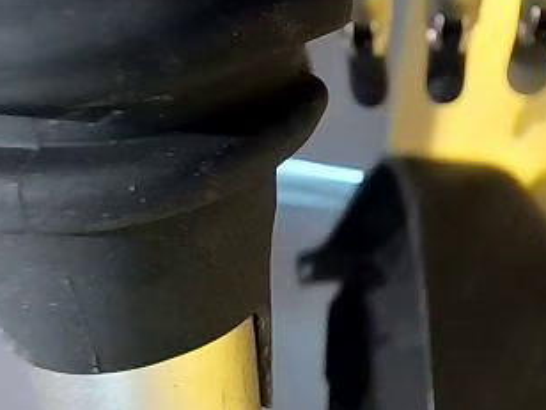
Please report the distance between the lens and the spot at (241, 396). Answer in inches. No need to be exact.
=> It's about 4 in away.
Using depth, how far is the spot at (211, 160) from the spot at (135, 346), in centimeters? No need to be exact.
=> Looks like 3 cm.
